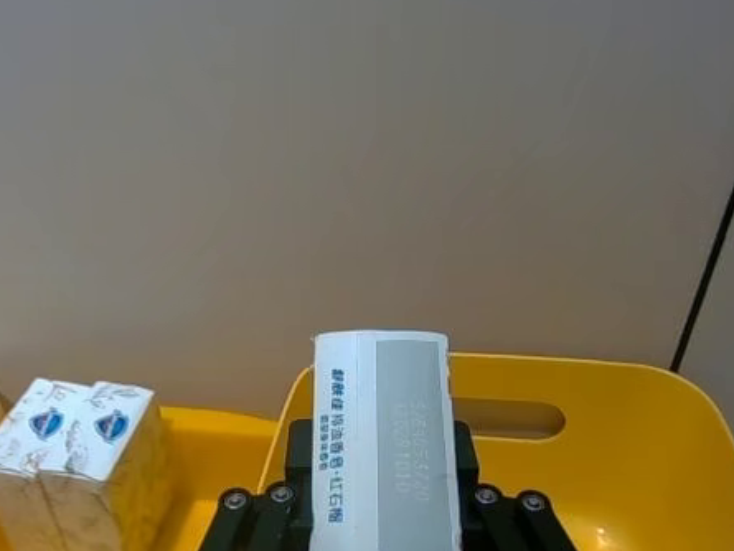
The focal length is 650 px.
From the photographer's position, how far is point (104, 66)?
272 mm

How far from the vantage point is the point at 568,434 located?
349 millimetres

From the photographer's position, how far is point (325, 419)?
14.9 centimetres

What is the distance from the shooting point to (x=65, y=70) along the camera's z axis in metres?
0.275

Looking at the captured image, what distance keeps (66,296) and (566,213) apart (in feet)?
0.870

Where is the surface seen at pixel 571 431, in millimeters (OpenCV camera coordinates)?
(109, 84, 347)

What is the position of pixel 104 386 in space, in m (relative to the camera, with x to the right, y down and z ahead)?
(-0.141, 0.060, 0.339)

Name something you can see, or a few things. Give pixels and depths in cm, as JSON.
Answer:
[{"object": "held carton", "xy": [381, 451], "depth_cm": 14.4}]

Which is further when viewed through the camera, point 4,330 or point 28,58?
point 4,330

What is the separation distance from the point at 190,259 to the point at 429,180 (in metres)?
0.129

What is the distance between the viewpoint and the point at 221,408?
0.390 m

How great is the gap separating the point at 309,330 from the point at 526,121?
0.154 m

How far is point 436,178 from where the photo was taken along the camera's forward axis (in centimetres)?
28.2

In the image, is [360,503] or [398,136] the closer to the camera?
[360,503]

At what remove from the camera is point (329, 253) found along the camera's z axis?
1.027ft

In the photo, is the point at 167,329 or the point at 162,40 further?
the point at 167,329

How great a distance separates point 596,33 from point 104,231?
0.786 ft

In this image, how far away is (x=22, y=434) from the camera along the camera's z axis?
1.028 feet
